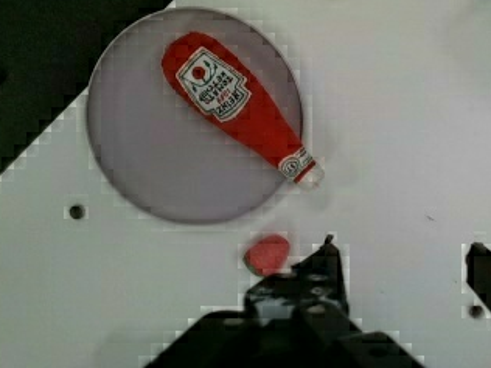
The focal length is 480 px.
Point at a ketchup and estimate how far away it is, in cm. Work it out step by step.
Location: (205, 75)
Opposite edges: (174, 41), (317, 185)
Size in pixels = sqrt((317 - 174)^2 + (185 - 41)^2) = 203 px
Real size ≈ 20.8 cm
Depth = focal length * real size / size in pixels = 480 * 20.8 / 203 = 49.2 cm
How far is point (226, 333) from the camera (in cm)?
10.0
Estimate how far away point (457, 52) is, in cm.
54.8
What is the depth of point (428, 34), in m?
0.545
